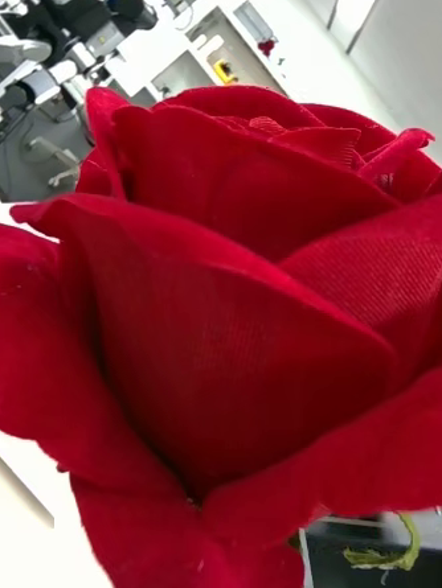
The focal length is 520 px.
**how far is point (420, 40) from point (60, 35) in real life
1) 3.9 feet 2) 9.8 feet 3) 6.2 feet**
2) 9.8 feet

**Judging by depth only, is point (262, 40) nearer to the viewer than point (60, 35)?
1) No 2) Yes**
1) No

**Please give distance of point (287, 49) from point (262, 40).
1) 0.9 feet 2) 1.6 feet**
1) 0.9 feet

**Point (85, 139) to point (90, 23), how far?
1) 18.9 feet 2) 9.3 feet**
2) 9.3 feet

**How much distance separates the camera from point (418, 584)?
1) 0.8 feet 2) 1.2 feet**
1) 0.8 feet

